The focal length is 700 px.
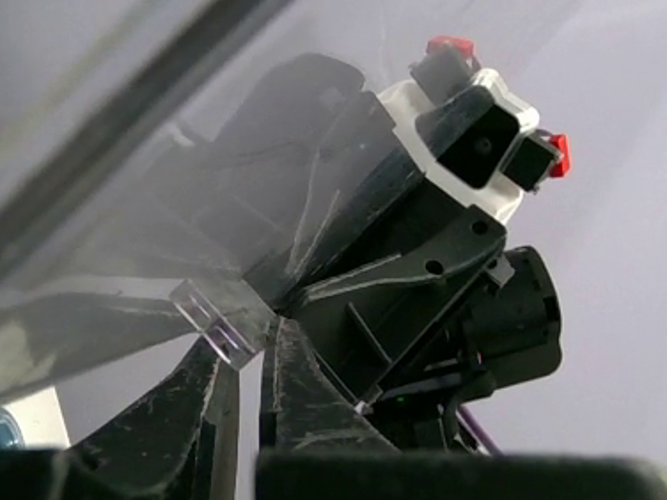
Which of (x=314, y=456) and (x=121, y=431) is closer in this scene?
(x=314, y=456)

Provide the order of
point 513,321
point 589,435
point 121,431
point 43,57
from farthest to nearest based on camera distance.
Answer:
point 589,435
point 43,57
point 513,321
point 121,431

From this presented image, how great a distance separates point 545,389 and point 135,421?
71.7cm

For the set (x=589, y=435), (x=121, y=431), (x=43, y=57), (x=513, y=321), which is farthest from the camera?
(x=589, y=435)

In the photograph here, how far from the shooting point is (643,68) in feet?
2.37

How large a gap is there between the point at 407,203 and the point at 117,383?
0.51 m

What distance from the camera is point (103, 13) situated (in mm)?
692

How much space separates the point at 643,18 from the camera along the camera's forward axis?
0.72 m

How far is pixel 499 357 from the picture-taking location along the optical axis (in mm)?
383

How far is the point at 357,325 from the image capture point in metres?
0.27

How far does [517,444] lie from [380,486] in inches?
30.38

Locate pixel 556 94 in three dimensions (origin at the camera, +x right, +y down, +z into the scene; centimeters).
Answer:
(22.3, -15.6, 72.0)

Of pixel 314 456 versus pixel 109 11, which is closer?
pixel 314 456

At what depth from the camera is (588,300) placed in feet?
2.44

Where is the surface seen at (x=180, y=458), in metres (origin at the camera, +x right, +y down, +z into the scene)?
(-0.016, 0.022, 0.073)

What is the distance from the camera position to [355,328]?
0.27 metres

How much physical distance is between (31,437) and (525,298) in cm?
44.3

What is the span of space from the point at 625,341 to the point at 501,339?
0.43 metres

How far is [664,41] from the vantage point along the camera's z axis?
28.32 inches

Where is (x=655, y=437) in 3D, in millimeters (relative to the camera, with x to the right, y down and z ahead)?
(341, 199, 761)

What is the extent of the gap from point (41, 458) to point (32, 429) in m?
0.63

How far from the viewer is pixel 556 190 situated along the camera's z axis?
28.77 inches
